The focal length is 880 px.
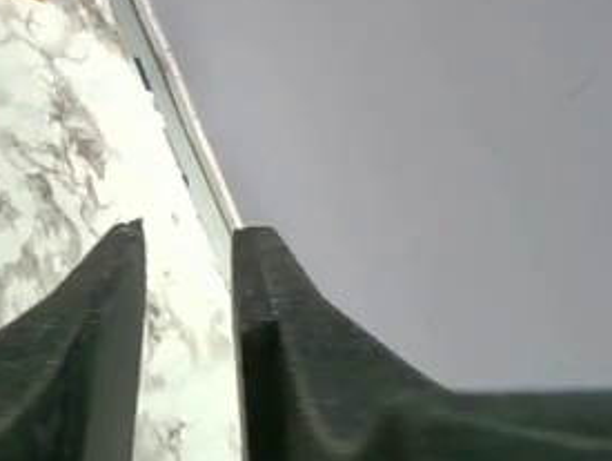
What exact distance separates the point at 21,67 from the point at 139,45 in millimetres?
124

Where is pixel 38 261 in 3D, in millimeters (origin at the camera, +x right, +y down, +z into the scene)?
(-196, 23, 635)

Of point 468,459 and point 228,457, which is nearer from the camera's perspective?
point 468,459

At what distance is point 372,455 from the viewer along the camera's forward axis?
4.3 centimetres

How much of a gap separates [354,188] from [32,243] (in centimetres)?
24.1

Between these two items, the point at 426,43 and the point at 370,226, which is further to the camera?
the point at 370,226

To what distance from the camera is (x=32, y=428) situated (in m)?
0.070

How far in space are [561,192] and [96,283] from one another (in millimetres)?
412

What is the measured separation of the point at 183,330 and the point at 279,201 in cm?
12.8

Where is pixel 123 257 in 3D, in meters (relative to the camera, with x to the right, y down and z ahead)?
(-0.026, 0.004, 0.125)

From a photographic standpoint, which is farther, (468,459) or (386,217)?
(386,217)

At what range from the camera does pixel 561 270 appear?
1.631ft

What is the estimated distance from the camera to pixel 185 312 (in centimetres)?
67.1

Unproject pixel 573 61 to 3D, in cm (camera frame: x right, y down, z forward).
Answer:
(14.0, -9.0, 46.9)

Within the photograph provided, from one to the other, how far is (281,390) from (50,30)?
28.88 inches

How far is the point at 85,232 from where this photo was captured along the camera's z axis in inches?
26.19

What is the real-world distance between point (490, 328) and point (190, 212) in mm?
281

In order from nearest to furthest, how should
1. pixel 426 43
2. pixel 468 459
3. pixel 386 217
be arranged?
1. pixel 468 459
2. pixel 426 43
3. pixel 386 217

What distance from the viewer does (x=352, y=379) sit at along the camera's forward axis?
8.5 centimetres

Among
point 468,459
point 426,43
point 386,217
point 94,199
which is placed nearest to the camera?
point 468,459

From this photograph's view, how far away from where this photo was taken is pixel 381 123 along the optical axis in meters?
0.598

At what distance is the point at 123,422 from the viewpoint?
0.117m

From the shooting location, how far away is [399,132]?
58.5cm
